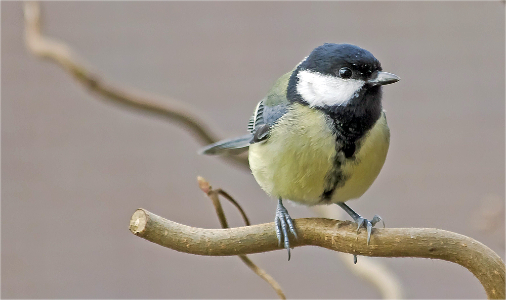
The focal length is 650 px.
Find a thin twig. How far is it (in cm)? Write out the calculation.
Pixel: (225, 225)
Edge pixels: (199, 176), (280, 298)
Apparent size = √((280 - 199)² + (298 - 176)²) = 146 px
Real size ≈ 4.9 cm
Distance = focal length · real size / apparent size = 650 · 4.9 / 146 = 21.8 cm
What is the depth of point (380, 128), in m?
0.214
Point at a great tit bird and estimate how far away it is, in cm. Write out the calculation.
Pixel: (319, 134)
Edge pixels: (280, 245), (362, 49)
Apparent size = √((362 - 280)² + (245 - 49)²) = 212 px
Real size ≈ 7.0 cm
Distance = focal length · real size / apparent size = 650 · 7.0 / 212 = 21.5 cm
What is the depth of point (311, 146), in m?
0.211
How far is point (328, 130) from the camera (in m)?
0.210
